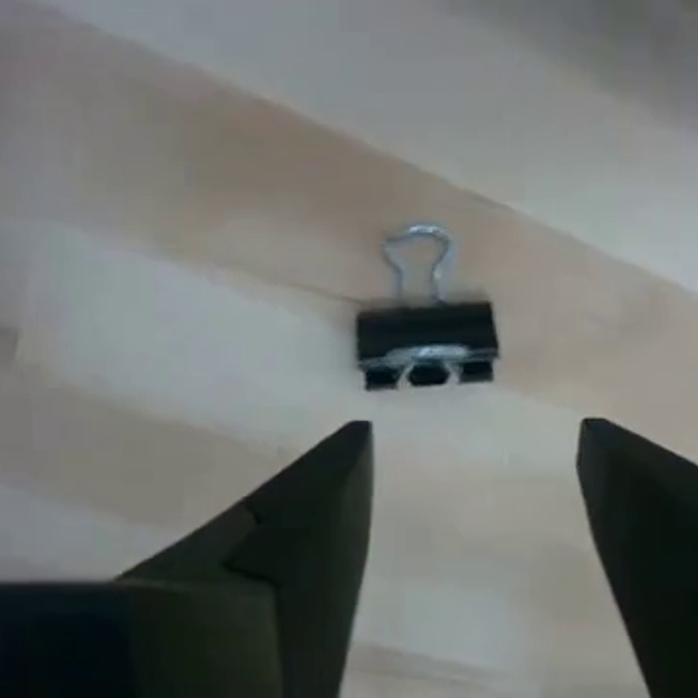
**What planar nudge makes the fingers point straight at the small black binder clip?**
Left by 12 millimeters, up by 5 millimeters

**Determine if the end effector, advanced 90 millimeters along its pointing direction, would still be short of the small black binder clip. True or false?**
False

